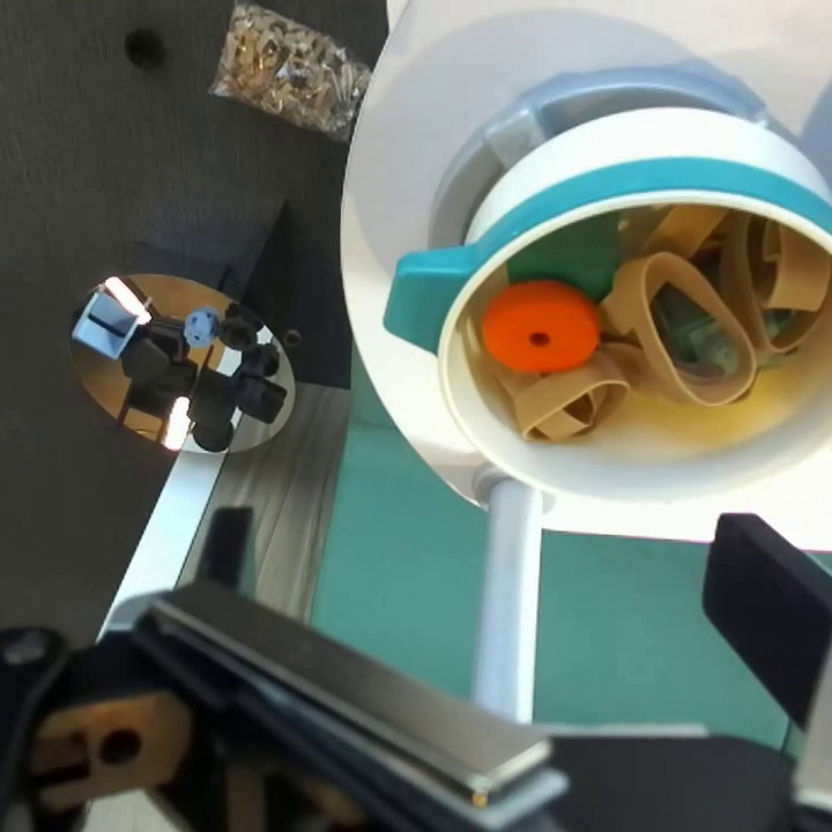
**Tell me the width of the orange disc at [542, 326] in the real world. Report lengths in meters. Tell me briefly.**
The orange disc at [542, 326] has a width of 0.037 m.

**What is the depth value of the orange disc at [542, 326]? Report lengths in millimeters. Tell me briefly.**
The camera is separated from the orange disc at [542, 326] by 265 mm.

